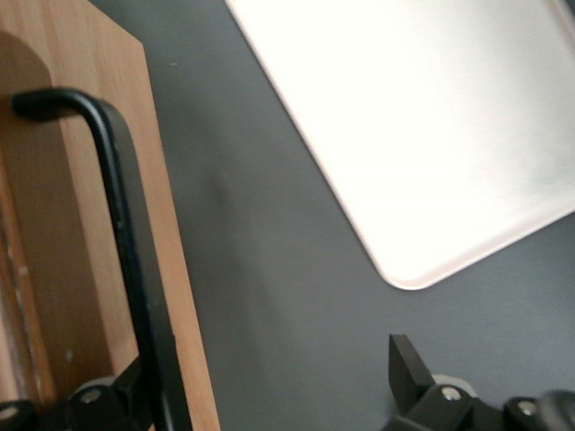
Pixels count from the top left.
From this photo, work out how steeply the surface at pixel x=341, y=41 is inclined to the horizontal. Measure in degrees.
0
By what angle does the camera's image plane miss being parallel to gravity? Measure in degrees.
80
